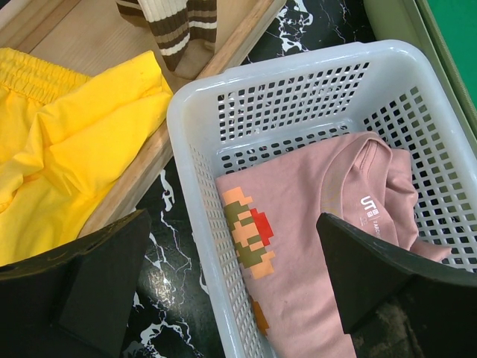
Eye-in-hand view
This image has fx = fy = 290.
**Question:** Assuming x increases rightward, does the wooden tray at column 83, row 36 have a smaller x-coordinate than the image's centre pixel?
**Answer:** yes

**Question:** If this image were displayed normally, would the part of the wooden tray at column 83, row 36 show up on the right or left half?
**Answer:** left

